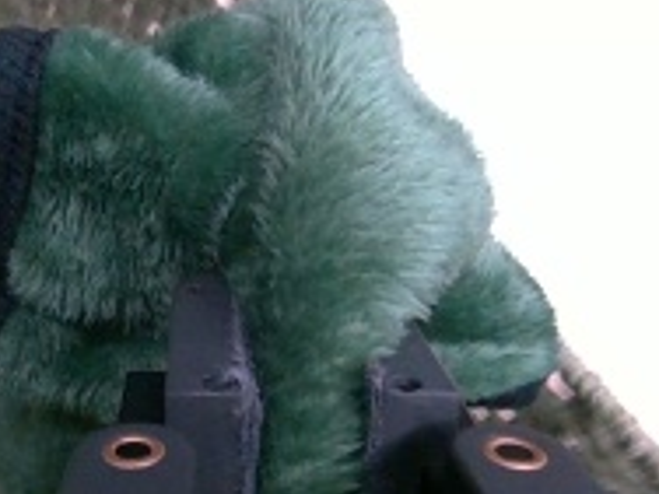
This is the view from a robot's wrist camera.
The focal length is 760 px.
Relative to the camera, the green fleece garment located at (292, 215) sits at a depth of 9.5 centimeters.
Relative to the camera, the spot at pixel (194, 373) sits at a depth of 8.1 centimeters.
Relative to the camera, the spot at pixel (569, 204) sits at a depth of 36.2 centimeters.
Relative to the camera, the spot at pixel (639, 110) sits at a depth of 40.4 centimeters.
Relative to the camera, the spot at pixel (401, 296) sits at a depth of 9.1 centimeters.
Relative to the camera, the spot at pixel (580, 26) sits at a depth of 42.2 centimeters.
